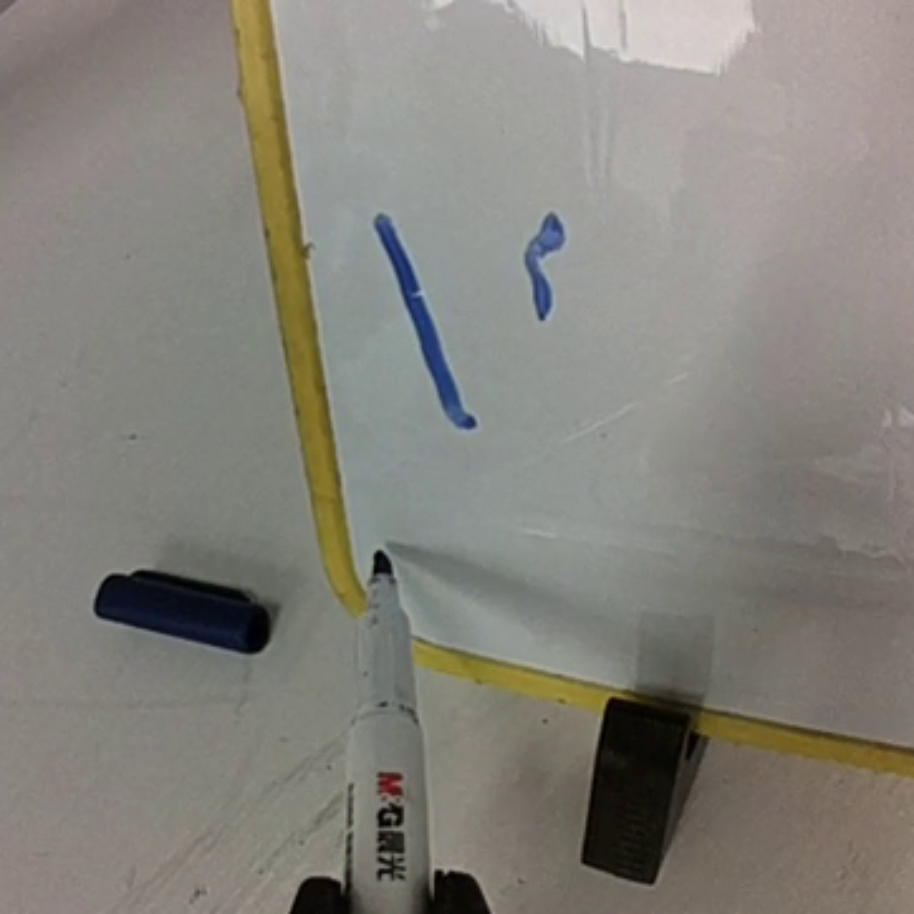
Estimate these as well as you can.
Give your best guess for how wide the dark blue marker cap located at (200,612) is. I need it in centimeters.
1.4 cm
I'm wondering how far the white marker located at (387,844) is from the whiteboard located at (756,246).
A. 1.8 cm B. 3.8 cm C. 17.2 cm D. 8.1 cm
D. 8.1 cm
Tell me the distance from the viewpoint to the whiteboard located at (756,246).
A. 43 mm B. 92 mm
B. 92 mm
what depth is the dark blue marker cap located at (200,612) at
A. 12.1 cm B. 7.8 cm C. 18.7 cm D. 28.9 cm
C. 18.7 cm
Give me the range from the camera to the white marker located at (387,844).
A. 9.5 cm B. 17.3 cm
A. 9.5 cm
